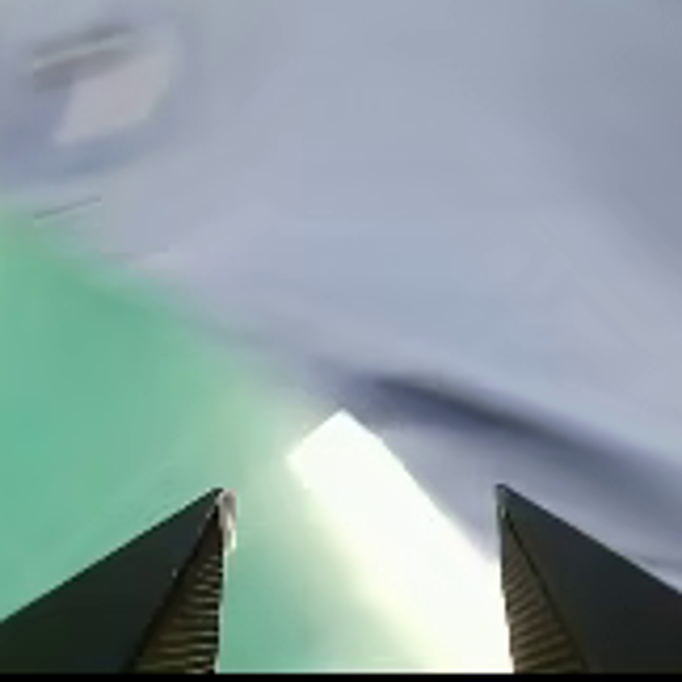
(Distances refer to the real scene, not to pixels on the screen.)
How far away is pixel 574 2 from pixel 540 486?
15.0 cm

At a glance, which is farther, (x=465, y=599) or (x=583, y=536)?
(x=465, y=599)

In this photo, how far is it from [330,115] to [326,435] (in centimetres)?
10.9

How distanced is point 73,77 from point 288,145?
0.293 ft

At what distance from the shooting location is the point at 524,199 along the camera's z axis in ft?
0.997

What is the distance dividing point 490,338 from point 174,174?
126 mm

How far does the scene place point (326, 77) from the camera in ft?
1.053

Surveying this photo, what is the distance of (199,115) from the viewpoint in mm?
338

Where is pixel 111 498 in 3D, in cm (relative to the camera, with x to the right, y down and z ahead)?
(-9.0, 6.2, 37.4)

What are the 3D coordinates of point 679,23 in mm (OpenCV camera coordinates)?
(97, -91, 285)

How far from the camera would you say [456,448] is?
323 mm

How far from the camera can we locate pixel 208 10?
1.090 feet

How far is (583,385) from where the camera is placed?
30.5 cm

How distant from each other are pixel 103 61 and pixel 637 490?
0.774 feet

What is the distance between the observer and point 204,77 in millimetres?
336

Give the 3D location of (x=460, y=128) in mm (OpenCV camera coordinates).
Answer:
(38, -67, 308)

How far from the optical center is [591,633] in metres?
0.129

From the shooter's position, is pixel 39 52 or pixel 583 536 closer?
pixel 583 536

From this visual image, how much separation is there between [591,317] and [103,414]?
18.6 centimetres

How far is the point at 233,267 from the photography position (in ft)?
1.121
